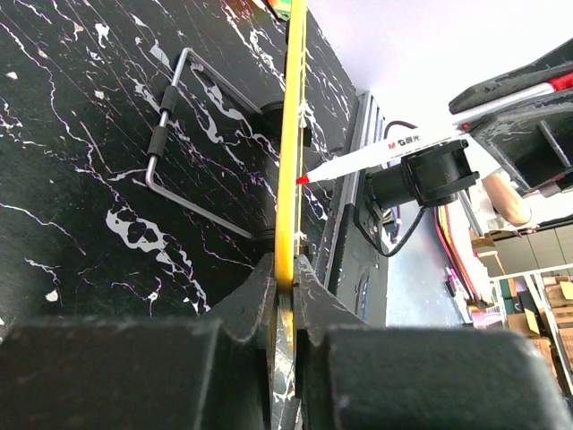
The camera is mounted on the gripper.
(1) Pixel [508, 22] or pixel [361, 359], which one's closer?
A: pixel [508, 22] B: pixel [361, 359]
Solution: B
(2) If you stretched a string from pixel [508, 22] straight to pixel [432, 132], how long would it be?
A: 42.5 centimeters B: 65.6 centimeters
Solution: B
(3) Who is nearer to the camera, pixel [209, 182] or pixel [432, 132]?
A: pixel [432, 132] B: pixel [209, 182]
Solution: A
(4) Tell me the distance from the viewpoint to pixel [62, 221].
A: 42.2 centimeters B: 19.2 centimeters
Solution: B
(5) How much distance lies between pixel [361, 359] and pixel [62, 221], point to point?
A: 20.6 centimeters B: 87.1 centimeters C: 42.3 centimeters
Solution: A
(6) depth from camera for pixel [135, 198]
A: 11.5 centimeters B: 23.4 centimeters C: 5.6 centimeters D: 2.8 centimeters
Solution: B
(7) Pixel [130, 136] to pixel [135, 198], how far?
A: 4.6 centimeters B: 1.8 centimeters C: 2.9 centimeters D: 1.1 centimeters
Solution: A
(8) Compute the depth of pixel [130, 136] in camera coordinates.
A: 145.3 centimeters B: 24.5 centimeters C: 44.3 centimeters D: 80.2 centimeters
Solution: B
